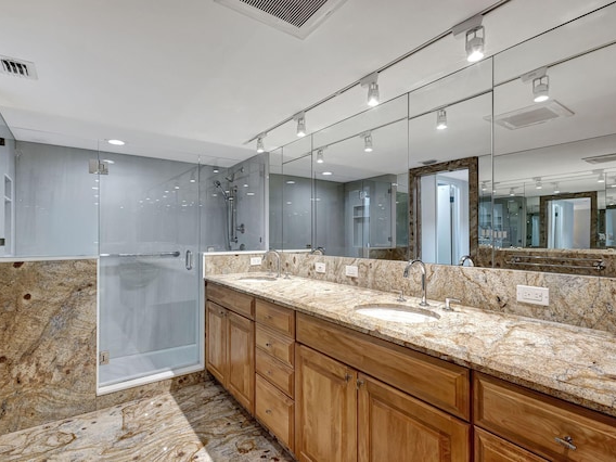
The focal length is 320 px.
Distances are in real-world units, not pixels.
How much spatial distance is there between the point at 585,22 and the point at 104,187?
3.88m

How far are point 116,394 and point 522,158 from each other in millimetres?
3406

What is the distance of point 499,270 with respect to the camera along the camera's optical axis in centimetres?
163

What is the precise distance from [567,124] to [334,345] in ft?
5.01

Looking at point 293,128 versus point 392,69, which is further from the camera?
point 293,128

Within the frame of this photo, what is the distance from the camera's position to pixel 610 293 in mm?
1298

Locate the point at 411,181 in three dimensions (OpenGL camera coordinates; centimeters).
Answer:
(68, 32, -211)

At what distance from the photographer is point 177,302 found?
354 cm

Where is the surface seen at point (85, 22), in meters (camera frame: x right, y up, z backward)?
(-1.02, 0.96, -1.47)

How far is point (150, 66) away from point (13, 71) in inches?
31.5

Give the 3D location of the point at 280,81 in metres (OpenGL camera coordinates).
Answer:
(-0.17, 0.94, -2.03)

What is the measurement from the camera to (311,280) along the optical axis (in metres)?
2.83

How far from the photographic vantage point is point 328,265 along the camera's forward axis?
2.72 m

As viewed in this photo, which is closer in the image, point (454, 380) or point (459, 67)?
point (454, 380)

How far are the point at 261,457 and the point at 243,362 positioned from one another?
605mm

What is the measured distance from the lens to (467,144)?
1.84 meters

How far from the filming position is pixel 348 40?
1583 millimetres

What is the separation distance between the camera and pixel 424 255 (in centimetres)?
200

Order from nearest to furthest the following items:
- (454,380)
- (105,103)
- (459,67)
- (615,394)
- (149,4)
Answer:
(615,394) → (454,380) → (149,4) → (459,67) → (105,103)

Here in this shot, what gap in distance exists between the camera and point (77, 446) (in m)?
2.18

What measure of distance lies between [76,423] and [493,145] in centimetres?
346

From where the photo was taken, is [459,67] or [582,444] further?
[459,67]

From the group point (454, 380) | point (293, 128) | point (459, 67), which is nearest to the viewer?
point (454, 380)
